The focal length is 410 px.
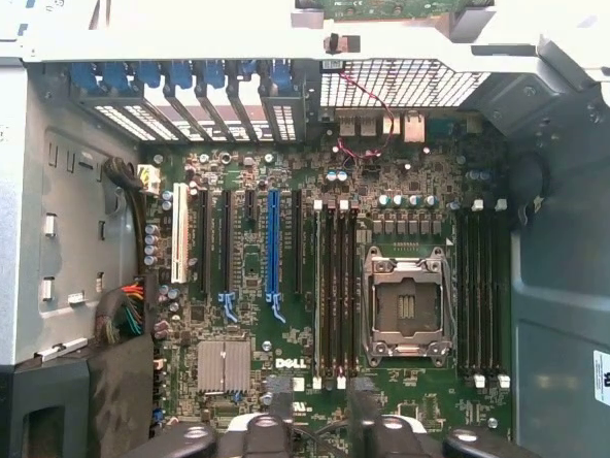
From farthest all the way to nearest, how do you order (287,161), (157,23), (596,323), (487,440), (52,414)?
(157,23)
(287,161)
(596,323)
(52,414)
(487,440)

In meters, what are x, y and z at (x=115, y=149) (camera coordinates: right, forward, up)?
(-0.151, 0.323, 0.064)

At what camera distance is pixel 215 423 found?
35.0cm

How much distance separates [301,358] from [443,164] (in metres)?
0.212

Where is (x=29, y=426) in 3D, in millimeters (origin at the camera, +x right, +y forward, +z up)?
(-154, 221, -110)

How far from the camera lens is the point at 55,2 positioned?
14.13 inches

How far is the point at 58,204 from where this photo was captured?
249 millimetres

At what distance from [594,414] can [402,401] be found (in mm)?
142

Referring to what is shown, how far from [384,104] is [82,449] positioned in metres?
0.311

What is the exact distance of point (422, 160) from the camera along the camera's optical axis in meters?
0.362

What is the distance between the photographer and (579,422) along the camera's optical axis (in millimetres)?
262

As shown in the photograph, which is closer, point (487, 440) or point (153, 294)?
point (487, 440)

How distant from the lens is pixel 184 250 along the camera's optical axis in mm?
352

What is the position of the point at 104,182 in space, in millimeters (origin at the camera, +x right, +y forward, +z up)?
(-152, 306, 36)

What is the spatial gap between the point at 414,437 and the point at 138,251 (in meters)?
0.315

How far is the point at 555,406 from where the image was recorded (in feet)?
0.945

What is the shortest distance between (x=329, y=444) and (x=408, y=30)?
1.032 ft

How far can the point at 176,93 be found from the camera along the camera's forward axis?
25.8 centimetres

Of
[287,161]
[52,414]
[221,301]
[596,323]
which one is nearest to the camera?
[52,414]

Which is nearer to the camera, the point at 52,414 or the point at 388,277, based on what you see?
the point at 52,414

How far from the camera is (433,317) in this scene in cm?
35.1

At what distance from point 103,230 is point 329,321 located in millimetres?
196

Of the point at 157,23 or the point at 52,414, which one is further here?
the point at 157,23
